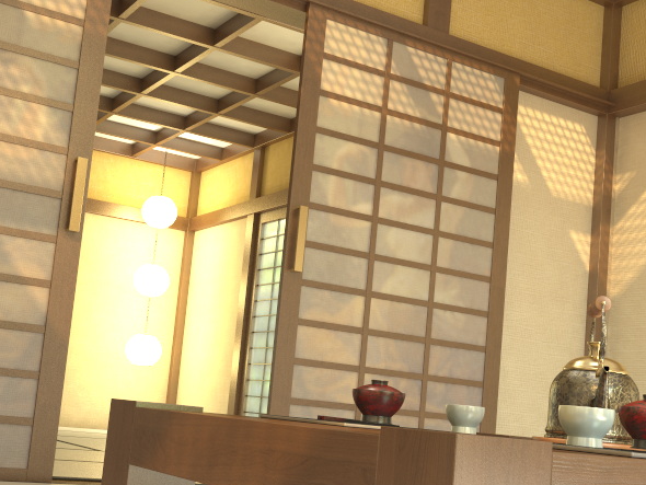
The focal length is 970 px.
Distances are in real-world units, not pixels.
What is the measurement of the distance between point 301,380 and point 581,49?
2.70 m

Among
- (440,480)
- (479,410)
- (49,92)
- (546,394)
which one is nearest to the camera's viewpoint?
(440,480)

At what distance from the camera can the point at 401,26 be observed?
4.92 metres

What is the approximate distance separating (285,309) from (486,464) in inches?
134

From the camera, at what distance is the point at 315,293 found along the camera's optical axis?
4.46m

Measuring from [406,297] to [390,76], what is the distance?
1.09m

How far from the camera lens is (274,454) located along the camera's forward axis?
4.07 feet

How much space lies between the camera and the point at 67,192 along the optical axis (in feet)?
12.7

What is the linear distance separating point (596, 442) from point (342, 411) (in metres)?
3.24

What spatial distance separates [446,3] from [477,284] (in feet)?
4.81

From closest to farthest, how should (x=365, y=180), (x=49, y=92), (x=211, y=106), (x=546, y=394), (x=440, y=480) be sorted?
(x=440, y=480) → (x=49, y=92) → (x=365, y=180) → (x=546, y=394) → (x=211, y=106)

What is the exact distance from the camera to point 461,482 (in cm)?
94

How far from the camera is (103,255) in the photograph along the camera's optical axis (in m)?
10.2

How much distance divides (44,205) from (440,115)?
209cm

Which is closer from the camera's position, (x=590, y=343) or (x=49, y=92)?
(x=590, y=343)

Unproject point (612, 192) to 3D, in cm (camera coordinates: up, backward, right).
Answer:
(29, -561, 166)

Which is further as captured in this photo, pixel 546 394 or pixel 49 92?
pixel 546 394

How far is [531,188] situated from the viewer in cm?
538

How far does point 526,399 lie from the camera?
5.21 meters

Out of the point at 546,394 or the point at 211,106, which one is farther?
the point at 211,106

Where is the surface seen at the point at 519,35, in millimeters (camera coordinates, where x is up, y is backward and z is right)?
(1139, -5441, 1084)

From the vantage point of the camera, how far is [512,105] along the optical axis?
5213mm

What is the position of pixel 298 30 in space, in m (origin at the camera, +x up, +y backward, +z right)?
(1.42, -6.60, -0.17)
